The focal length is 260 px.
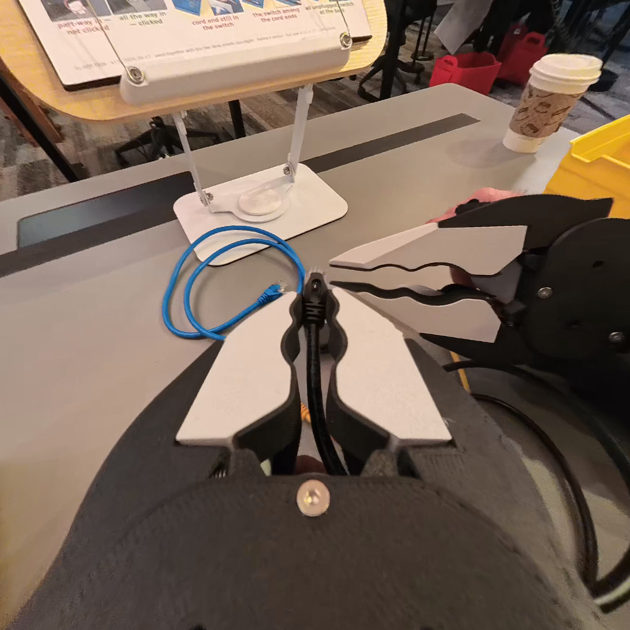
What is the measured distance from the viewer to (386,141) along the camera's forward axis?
19.84 inches

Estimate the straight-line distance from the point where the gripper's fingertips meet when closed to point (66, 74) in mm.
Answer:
251

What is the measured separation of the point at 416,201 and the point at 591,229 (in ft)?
1.030

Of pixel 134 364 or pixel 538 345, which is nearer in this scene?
pixel 538 345

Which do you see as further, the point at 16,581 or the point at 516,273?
the point at 16,581

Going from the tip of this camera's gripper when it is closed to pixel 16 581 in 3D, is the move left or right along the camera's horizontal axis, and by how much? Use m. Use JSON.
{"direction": "left", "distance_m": 0.202}

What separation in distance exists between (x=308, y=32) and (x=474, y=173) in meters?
0.337

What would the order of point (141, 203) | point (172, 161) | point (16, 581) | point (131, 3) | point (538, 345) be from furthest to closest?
1. point (172, 161)
2. point (141, 203)
3. point (131, 3)
4. point (16, 581)
5. point (538, 345)

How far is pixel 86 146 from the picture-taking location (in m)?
1.865

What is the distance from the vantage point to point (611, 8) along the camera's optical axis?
3.005m

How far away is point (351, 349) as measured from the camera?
0.291 ft

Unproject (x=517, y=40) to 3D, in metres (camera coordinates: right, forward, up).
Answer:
(1.763, 2.296, 2.384)

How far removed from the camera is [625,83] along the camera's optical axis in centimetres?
248.3

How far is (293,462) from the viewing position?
0.215 metres

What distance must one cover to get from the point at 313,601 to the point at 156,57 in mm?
326

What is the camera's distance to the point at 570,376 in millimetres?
218

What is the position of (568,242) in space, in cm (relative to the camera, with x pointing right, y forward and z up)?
(12.0, 12.5, 3.4)

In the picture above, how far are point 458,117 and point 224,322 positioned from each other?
0.645 meters

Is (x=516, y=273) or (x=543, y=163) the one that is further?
(x=543, y=163)

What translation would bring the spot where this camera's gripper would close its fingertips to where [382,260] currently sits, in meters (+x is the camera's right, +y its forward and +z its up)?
(0.038, 0.008, 0.021)

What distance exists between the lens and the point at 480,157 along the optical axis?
0.470m

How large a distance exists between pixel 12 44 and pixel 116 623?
33.5 centimetres

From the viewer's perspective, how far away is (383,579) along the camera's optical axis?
0.131 ft

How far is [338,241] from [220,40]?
22.0 cm

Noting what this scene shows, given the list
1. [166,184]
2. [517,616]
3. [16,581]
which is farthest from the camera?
[166,184]

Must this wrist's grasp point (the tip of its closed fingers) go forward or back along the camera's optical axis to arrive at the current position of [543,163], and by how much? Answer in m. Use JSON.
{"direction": "forward", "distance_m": 0.316}

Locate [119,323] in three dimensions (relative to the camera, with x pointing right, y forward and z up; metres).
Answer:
(-0.214, 0.289, -0.009)
